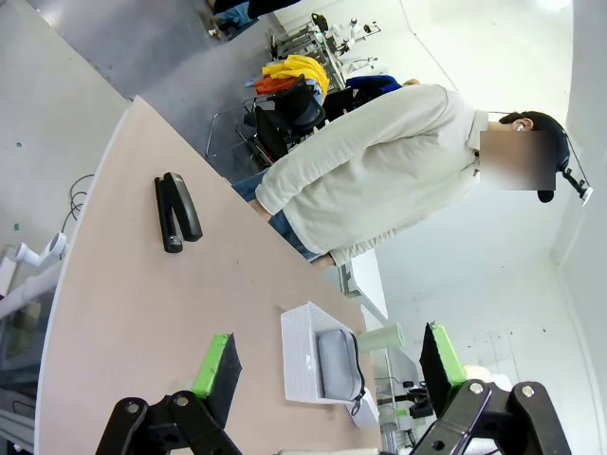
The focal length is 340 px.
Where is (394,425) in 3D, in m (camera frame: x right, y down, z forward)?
(0.550, 1.166, 1.812)

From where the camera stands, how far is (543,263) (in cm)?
272.6

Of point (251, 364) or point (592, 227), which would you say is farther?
point (592, 227)

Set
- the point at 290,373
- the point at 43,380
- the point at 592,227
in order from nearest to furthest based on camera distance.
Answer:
the point at 43,380 → the point at 290,373 → the point at 592,227

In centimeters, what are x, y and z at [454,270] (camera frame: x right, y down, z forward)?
(143.4, 35.9, 303.6)

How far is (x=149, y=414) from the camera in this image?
8.6 cm

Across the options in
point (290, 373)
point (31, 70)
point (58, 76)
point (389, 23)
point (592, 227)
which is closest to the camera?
point (290, 373)

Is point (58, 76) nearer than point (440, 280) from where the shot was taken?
Yes

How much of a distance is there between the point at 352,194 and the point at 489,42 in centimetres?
347.6

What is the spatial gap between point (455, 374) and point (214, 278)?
51.9 cm

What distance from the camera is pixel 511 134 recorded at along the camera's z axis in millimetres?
738

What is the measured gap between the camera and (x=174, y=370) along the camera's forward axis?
0.420 meters

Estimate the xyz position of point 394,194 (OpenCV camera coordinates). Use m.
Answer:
(0.236, -0.099, 0.873)

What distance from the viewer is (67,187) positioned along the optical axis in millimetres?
1178

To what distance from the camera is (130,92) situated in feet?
5.485

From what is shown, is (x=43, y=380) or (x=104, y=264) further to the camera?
(x=104, y=264)

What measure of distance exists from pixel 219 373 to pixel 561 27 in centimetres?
422.9

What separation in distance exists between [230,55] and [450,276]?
10.057 feet

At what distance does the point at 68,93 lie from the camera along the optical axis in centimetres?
125.6

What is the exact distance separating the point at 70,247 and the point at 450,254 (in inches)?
121.15

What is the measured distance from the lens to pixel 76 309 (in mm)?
316

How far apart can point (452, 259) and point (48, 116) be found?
10.427 ft

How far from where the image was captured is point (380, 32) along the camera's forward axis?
378.4cm
